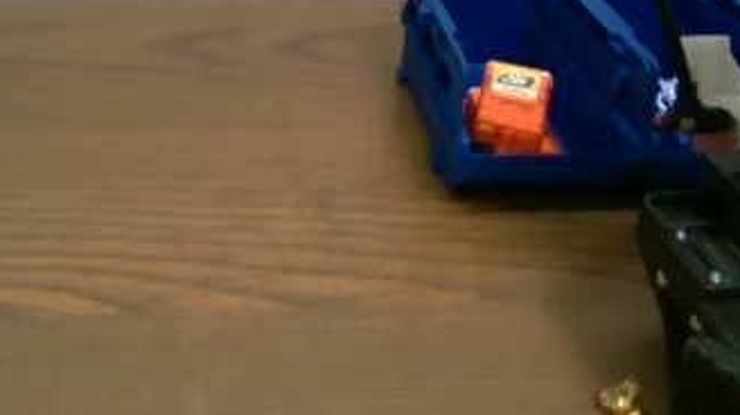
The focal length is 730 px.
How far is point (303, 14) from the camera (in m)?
0.583
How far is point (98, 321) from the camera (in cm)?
31.3
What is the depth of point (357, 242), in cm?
36.2
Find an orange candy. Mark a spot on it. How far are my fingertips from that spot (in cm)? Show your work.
Where the fingertips would meet: at (304, 380), depth ≈ 9.6 cm
Orange candy: at (513, 109), depth ≈ 38.9 cm
Ahead = object depth − fingertip depth = 38.9 − 9.6 = 29.3 cm
Right of the fingertips ≈ 11.2 cm
Down from the fingertips ≈ -3.6 cm
Distance = √(ahead² + right² + down²) = √(29.3² + 11.2² + (-3.6)²) = 31.6 cm
